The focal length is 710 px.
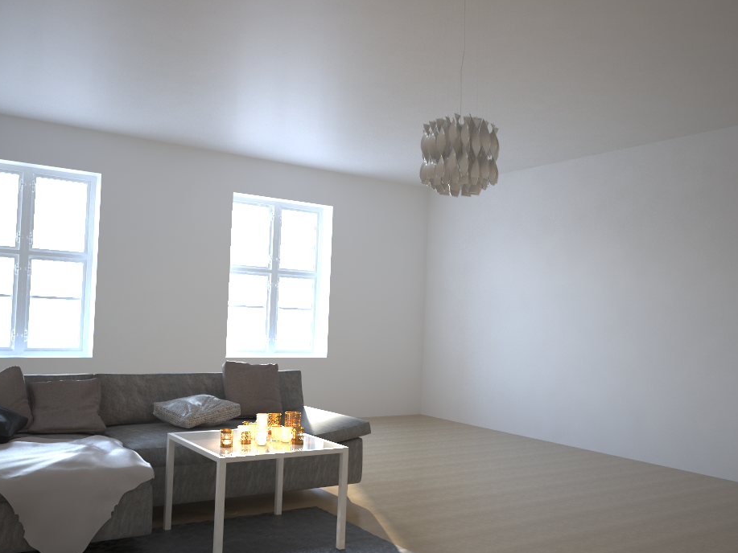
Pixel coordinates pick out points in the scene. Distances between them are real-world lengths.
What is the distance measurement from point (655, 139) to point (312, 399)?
435 cm

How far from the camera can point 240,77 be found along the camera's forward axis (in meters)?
5.01

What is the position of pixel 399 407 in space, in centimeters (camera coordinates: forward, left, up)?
(854, -37, -157)

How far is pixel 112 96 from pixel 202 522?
3.41m

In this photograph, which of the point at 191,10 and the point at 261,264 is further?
the point at 261,264

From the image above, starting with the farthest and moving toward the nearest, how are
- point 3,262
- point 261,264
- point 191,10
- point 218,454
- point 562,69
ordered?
point 261,264 → point 3,262 → point 562,69 → point 191,10 → point 218,454

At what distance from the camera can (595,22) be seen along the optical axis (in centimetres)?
388

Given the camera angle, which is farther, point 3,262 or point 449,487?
point 3,262

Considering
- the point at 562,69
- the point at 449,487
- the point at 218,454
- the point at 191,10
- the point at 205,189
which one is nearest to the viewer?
the point at 218,454

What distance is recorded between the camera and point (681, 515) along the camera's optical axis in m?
4.37

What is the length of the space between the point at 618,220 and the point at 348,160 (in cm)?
276

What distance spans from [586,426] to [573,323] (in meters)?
0.98

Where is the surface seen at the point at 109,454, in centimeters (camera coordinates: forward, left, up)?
(346, 127, -87)

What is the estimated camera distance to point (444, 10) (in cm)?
381

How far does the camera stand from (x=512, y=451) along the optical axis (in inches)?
252

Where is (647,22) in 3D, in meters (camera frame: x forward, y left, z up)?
(3.85, -1.49, 1.36)

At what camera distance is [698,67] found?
447 cm

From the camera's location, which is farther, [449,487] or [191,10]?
[449,487]

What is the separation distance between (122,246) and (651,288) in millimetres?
4838

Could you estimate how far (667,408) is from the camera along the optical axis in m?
5.97

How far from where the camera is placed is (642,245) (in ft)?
20.6

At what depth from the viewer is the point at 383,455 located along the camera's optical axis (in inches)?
235

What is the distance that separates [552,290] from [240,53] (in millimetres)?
3990
